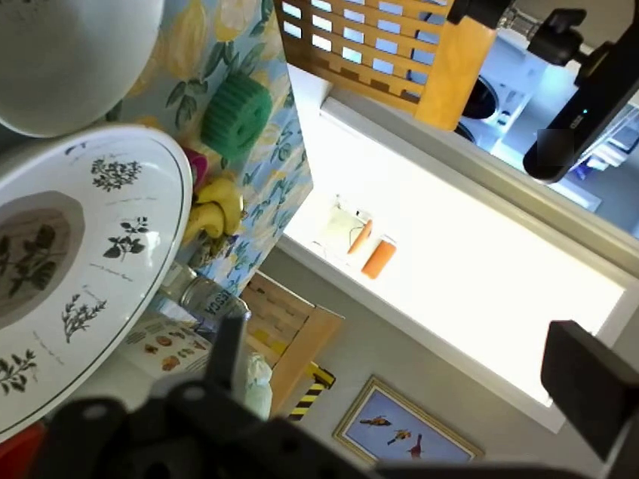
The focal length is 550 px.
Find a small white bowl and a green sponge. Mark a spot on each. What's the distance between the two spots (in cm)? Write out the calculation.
Small white bowl: at (47, 55), depth ≈ 35.9 cm
Green sponge: at (239, 108), depth ≈ 61.1 cm
Offset in the image plane ≈ 10.8 cm
Depth offset = 61.1 - 35.9 = 25.2 cm
Distance = sqrt(offset in the image plane^2 + depth offset^2) = sqrt(10.8^2 + 25.2^2) = 27.4 cm
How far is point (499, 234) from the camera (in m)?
3.338
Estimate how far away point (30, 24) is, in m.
0.347
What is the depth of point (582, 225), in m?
3.142
